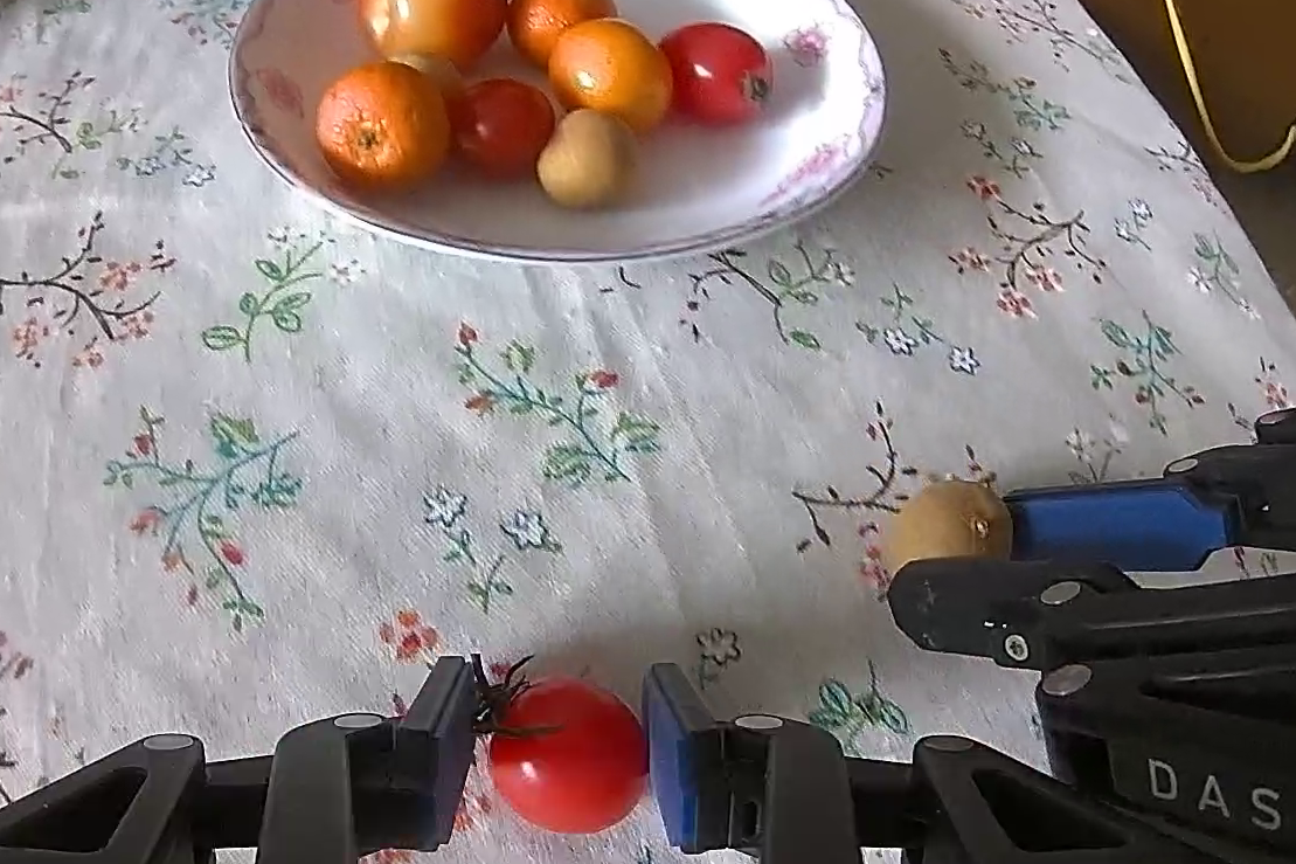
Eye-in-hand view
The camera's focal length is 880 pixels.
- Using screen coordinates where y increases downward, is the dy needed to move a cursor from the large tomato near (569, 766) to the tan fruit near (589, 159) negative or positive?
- negative
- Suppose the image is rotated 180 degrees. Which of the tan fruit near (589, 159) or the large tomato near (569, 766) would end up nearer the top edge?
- the large tomato
